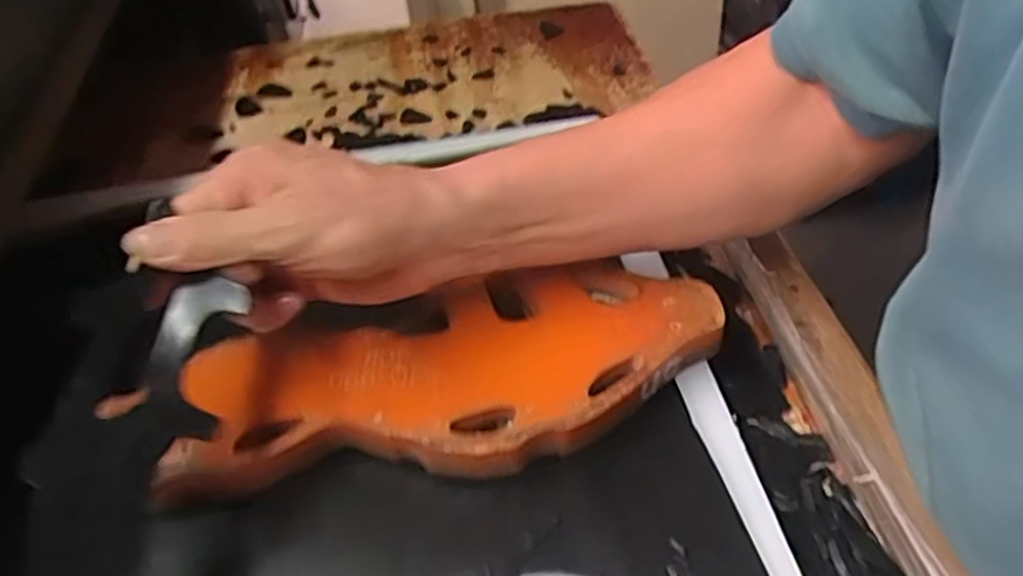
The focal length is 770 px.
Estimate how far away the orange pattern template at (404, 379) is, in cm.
37.5
